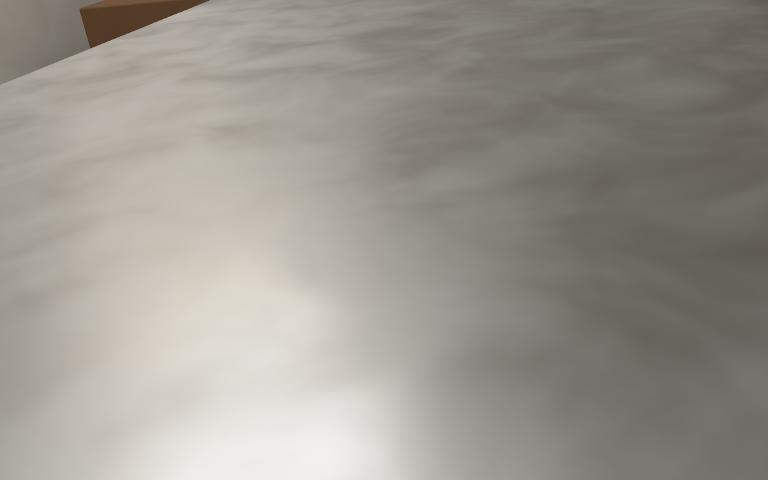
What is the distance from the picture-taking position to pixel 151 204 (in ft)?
0.763

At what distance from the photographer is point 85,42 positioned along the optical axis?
362.0cm

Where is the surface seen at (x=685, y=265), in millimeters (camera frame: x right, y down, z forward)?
(66, 6, 162)

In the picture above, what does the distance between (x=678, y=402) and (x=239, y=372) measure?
0.264 feet

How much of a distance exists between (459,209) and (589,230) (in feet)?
0.121

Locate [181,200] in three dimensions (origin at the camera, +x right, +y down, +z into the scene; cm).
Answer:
(-6.4, -1.3, 23.3)

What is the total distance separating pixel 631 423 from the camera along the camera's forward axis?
0.119 metres

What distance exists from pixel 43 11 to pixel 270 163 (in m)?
3.561

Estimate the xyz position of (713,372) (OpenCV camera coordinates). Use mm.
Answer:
(57, 23, 128)

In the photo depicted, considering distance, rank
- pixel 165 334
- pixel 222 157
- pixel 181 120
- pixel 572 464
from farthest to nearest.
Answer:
pixel 181 120 > pixel 222 157 > pixel 165 334 > pixel 572 464

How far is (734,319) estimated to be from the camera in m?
0.141

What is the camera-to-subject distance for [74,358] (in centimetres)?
15.5

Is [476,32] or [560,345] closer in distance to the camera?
[560,345]

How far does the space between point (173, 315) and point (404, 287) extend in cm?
5.3

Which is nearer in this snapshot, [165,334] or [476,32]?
[165,334]

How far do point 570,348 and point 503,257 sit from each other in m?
0.040

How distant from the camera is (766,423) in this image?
115 millimetres

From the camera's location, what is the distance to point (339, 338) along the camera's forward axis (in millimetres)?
151

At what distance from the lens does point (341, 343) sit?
0.149m

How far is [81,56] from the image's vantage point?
19.87 inches

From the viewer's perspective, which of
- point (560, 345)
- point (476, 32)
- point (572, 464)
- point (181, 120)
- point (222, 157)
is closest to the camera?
point (572, 464)

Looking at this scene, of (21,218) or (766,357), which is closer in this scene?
(766,357)

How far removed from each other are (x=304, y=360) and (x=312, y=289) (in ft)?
0.093
